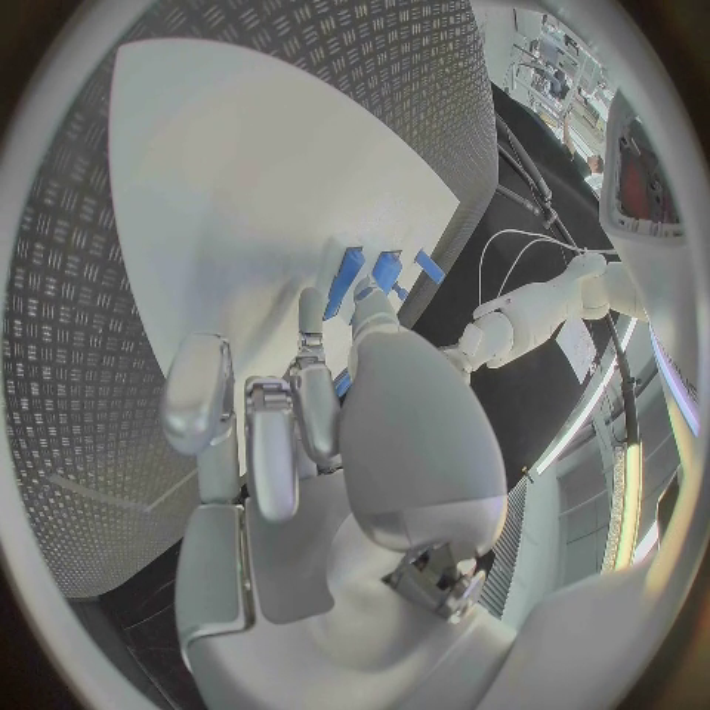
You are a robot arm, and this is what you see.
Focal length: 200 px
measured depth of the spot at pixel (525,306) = 29.5 centimeters.
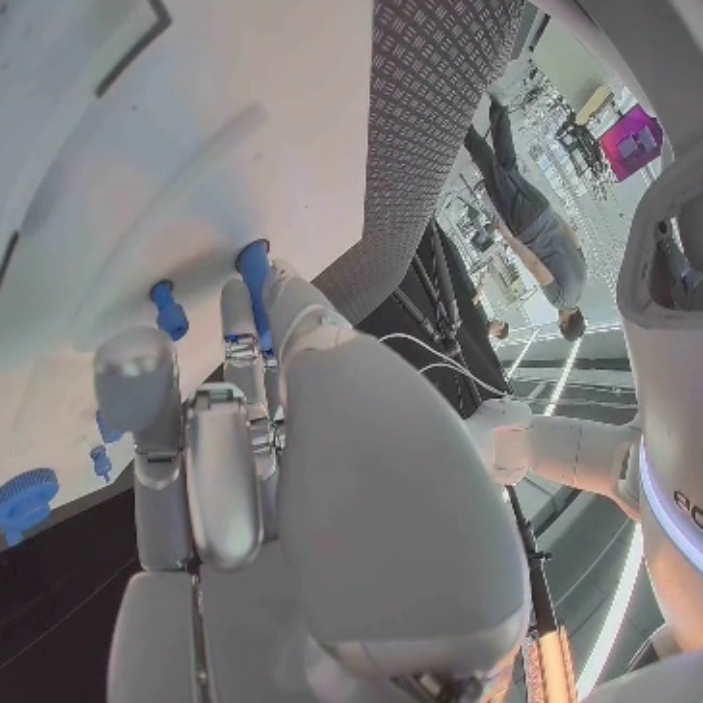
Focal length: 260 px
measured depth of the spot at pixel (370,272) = 36.2 centimeters.
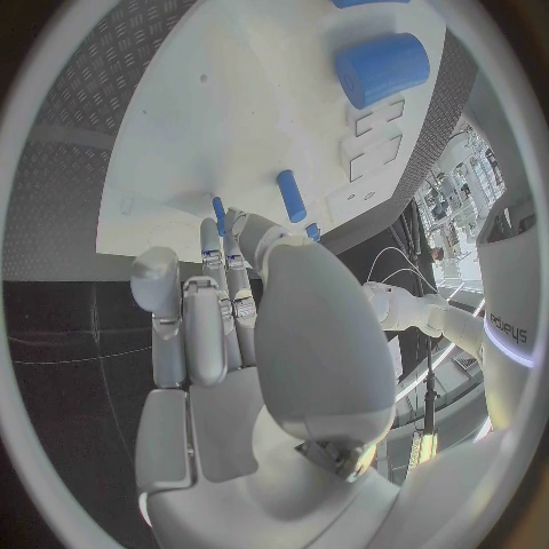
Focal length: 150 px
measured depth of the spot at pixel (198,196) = 12.9 centimeters.
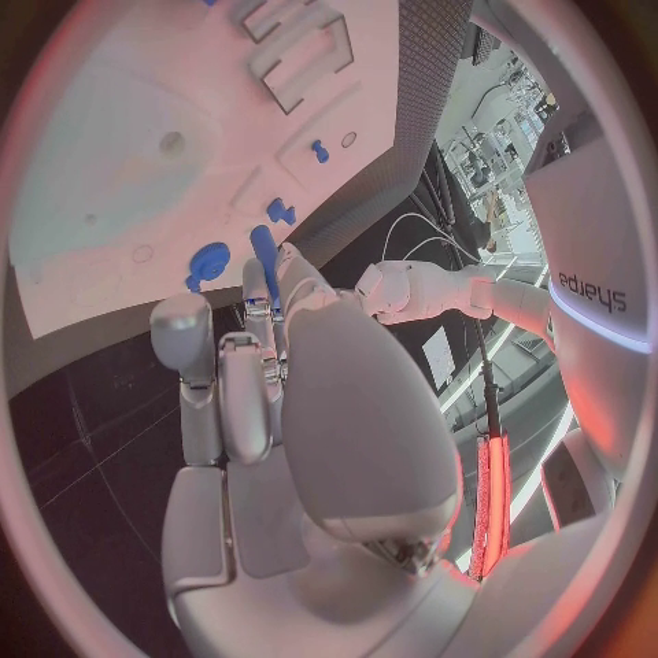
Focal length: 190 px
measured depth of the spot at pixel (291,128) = 13.6 centimeters.
